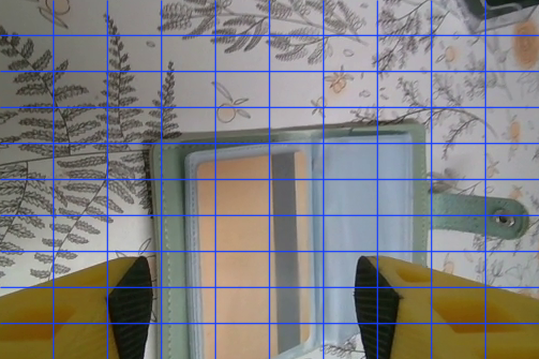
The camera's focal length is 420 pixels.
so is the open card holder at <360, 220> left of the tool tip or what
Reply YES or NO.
NO

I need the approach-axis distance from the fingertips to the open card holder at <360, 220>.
Approximately 95 mm

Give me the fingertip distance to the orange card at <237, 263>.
Approximately 76 mm

